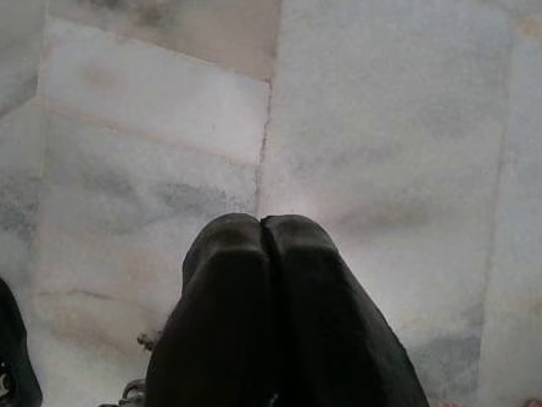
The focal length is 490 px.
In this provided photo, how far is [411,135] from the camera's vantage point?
26.65 inches

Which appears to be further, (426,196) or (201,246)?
(426,196)

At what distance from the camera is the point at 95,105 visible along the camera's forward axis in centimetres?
62.6

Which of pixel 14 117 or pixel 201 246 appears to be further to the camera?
pixel 14 117

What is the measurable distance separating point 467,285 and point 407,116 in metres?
0.240

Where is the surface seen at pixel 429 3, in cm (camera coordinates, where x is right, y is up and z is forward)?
(21.5, 27.4, 68.7)

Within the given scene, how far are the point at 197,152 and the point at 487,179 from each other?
0.393 metres

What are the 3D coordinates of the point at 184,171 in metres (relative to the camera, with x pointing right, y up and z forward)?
(-0.114, 0.042, 0.636)

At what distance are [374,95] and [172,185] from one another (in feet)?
0.969

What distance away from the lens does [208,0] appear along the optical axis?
647mm

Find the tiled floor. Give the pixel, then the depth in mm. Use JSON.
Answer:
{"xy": [394, 130], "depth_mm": 674}

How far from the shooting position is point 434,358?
2.209 feet

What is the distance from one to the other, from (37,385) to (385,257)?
18.80 inches

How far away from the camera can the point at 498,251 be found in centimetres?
68.8

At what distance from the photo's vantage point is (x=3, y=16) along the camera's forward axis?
617mm

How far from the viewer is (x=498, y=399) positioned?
683mm

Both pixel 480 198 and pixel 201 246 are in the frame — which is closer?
pixel 201 246

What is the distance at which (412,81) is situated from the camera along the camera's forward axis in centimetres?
68.0
